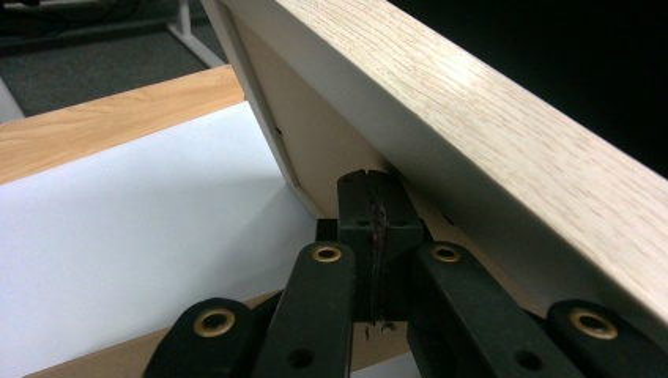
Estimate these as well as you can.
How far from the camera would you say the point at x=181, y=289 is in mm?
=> 216 millimetres.
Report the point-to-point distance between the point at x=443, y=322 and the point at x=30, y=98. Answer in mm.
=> 1566 millimetres.
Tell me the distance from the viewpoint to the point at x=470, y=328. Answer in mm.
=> 54 millimetres.
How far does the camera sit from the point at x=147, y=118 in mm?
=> 344 millimetres.
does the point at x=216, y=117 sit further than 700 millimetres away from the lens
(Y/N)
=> N.
